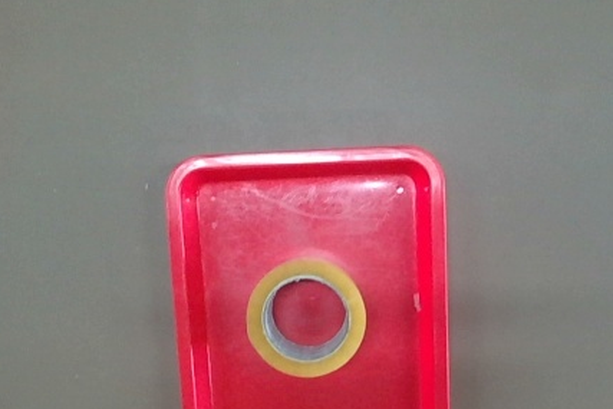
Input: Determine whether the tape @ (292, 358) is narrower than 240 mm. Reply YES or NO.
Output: YES
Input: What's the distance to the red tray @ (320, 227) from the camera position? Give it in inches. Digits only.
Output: 22.1
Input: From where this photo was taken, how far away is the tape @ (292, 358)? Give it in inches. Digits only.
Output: 20.6
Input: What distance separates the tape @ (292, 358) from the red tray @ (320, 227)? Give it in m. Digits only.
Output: 0.134
